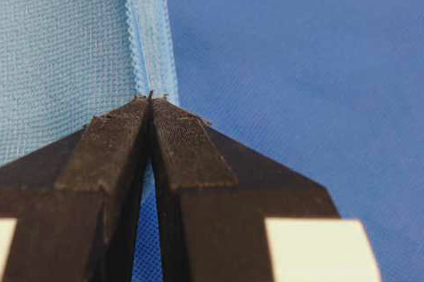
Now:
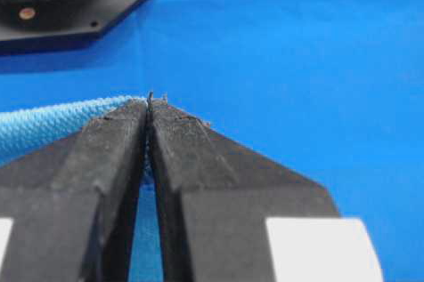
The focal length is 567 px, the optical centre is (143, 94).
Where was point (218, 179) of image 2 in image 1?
on the gripper
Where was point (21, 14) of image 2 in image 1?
out of view
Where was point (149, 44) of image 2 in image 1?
out of view
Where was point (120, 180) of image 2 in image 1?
on the gripper
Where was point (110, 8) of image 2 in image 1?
out of view
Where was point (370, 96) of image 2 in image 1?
out of view
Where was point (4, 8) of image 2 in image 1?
out of view
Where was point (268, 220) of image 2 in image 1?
on the gripper
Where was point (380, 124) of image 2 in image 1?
out of view
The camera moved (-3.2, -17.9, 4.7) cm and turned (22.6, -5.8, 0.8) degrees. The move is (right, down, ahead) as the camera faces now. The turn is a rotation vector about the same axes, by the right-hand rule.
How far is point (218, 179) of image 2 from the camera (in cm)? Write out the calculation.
In image 1: it moves with the camera, so can't triangulate
Depth ~ 9.7 cm
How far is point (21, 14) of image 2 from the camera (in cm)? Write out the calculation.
In image 1: out of view, so can't triangulate
Depth ~ 38.3 cm
